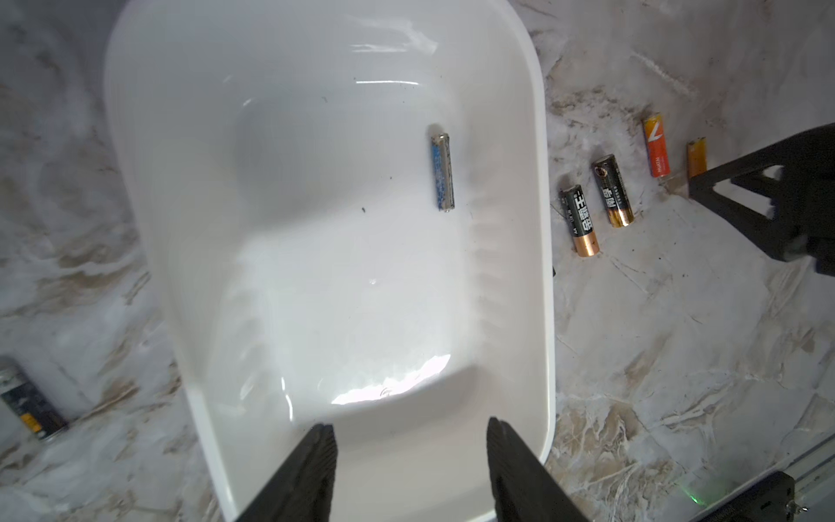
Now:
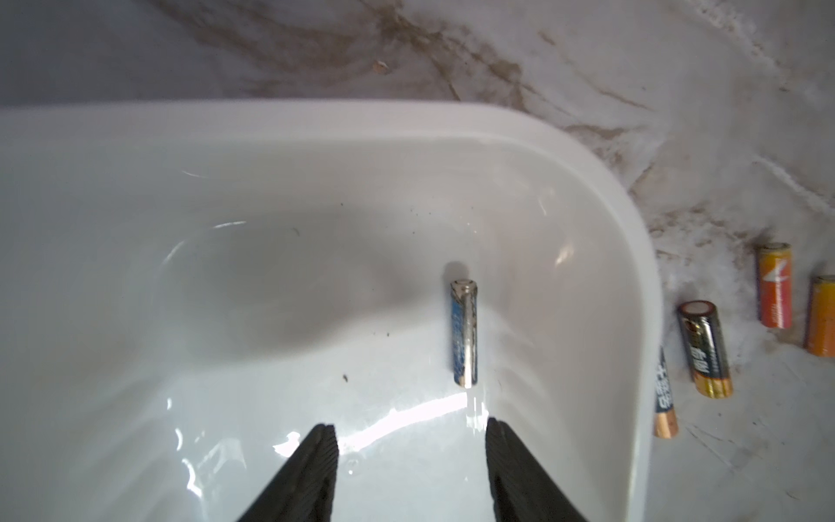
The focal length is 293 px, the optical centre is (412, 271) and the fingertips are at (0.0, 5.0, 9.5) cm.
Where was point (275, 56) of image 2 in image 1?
out of view
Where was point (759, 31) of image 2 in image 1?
out of view
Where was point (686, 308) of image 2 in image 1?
[596, 161]
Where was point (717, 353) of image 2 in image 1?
[620, 190]
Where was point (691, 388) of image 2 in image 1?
[610, 227]
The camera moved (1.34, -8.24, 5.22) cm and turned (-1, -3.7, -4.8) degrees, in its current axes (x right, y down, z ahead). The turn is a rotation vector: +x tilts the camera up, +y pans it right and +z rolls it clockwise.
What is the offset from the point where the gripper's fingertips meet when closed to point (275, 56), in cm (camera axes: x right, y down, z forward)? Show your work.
In image 1: out of view, so can't triangulate
Depth by eye ≈ 10.2 cm
Right of the camera ≈ -4.8 cm
Down from the camera ≈ -7.0 cm
Offset = (right, down, depth) − fingertips = (-4.8, -7.0, 10.2) − (0.0, 5.0, 9.5) = (-4.8, -12.0, 0.7) cm
Between the fingers? no
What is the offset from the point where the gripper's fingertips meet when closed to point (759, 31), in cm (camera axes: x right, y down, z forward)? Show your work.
In image 1: out of view, so can't triangulate
Depth by eye ≈ 13.2 cm
Right of the camera ≈ 15.6 cm
Down from the camera ≈ -10.1 cm
Offset = (right, down, depth) − fingertips = (15.6, -10.1, 13.2) − (0.0, 5.0, 9.5) = (15.6, -15.1, 3.7) cm
Between the fingers? no
